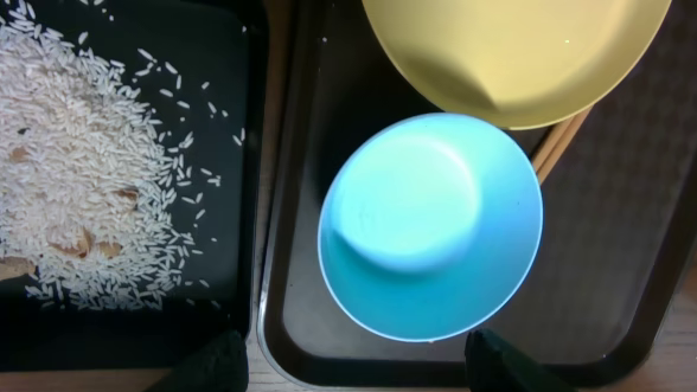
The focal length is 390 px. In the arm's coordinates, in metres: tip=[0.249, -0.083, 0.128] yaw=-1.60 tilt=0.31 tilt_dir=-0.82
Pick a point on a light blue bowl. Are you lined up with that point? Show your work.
Light blue bowl: pixel (430, 219)
Spot straight below the gripper: (300, 215)
Offset right in the image ≈ 0.080 m
Offset up in the image ≈ -0.005 m
Image right, in the arm's axes = (cos(yaw), sin(yaw)) = (cos(-1.60), sin(-1.60)) = (-0.029, -1.000)
Image up, in the arm's axes = (-sin(yaw), cos(yaw)) = (1.000, -0.029)
Move = offset right × image right + offset up × image up = 0.080 × (-0.029, -1.000) + (-0.005) × (1.000, -0.029) = (-0.007, -0.080) m
New position = tip + move = (0.249, -0.083) + (-0.007, -0.080) = (0.242, -0.163) m
Distance to move = √((-0.007)² + (-0.080)²) = 0.080 m
Lined up (within 0.02 m)? 0.080 ≥ 0.02, so no
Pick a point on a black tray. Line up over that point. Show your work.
Black tray: pixel (633, 179)
Spot straight below the gripper: (300, 215)
Offset right in the image ≈ 0.232 m
Offset up in the image ≈ 0.018 m
Image right, in the arm's axes = (cos(yaw), sin(yaw)) = (cos(-1.60), sin(-1.60)) = (-0.029, -1.000)
Image up, in the arm's axes = (-sin(yaw), cos(yaw)) = (1.000, -0.029)
Move = offset right × image right + offset up × image up = 0.232 × (-0.029, -1.000) + 0.018 × (1.000, -0.029) = (0.011, -0.233) m
New position = tip + move = (0.249, -0.083) + (0.011, -0.233) = (0.260, -0.316) m
Distance to move = √(0.011² + (-0.233)²) = 0.233 m
Lined up already (within 0.02 m)? 0.233 ≥ 0.02, so no
